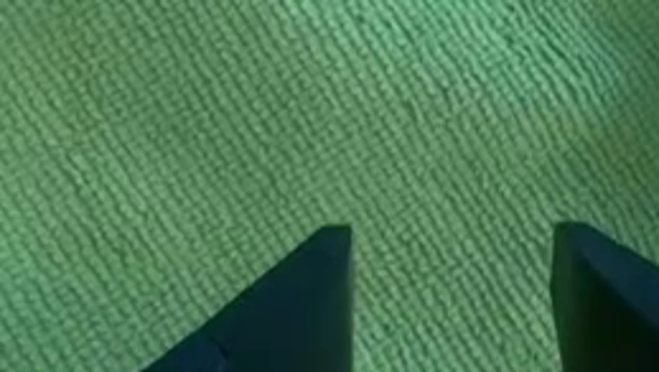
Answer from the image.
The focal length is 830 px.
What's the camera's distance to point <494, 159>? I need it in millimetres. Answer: 136 mm
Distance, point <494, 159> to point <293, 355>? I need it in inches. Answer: 2.9 in
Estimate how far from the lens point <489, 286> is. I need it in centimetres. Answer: 13.6 cm
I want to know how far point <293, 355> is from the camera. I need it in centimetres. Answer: 7.0 cm
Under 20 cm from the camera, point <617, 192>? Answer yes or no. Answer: yes
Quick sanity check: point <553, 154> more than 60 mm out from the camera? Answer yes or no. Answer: yes
